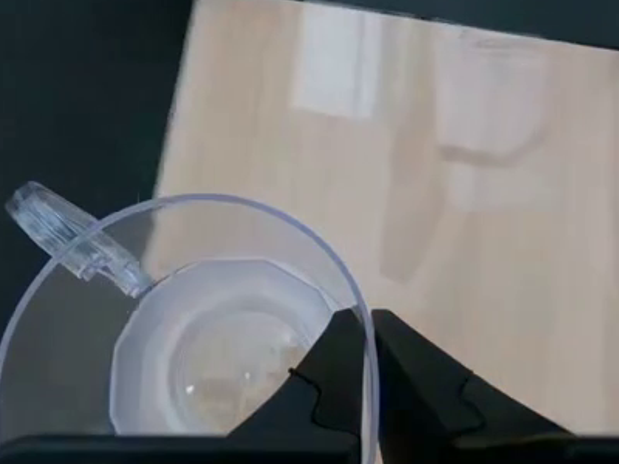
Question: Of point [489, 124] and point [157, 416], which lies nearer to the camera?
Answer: Point [157, 416].

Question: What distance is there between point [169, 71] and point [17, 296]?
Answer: About 13.2 cm.

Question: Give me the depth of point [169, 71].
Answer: About 25.7 cm.

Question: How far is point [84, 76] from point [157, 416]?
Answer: About 18.4 cm.

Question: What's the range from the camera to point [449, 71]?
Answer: About 23.1 cm.

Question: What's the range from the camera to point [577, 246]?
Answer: About 21.6 cm.

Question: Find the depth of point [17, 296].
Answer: About 23.3 cm.

